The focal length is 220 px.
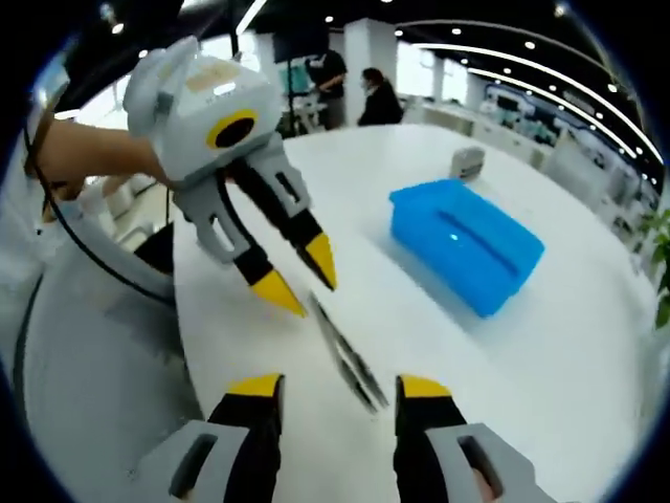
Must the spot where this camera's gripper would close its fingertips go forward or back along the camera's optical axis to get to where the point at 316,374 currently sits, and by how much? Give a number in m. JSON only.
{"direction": "forward", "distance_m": 0.027}

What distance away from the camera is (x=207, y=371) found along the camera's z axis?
0.491ft

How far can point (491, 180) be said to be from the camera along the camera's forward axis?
40.5 centimetres

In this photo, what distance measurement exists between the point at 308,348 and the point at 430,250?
0.151 m

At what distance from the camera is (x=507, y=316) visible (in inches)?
6.78

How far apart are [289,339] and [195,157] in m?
0.150

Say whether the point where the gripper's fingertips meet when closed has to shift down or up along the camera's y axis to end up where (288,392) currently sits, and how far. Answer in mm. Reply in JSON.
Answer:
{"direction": "down", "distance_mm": 33}

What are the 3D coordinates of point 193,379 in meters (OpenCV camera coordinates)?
(-0.127, 0.099, 0.142)

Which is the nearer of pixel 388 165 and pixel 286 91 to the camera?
pixel 388 165

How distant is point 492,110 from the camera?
117.72 inches

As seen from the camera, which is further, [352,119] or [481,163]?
[352,119]

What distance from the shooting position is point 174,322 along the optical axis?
0.194 meters

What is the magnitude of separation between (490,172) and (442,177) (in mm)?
211

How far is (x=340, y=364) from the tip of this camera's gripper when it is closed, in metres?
0.035

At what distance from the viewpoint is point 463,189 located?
25.1cm

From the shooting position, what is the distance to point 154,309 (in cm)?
17.5

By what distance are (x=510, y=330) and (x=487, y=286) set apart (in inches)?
2.42

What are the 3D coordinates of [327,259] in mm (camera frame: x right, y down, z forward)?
(-9, -5, 165)

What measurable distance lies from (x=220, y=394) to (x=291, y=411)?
62 mm

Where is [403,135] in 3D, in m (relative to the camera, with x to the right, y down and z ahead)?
(0.230, -0.461, 0.656)

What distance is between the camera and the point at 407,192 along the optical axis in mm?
238

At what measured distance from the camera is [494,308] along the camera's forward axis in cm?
15.6

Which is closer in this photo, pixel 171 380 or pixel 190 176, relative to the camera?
pixel 190 176

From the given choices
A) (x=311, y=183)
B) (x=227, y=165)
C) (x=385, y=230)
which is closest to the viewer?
(x=227, y=165)

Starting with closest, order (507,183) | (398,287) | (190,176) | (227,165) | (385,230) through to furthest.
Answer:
(190,176) → (227,165) → (398,287) → (385,230) → (507,183)

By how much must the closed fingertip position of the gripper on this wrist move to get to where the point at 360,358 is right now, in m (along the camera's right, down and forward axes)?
(0.013, 0.010, 0.033)

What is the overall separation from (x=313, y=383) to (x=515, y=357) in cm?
18.3
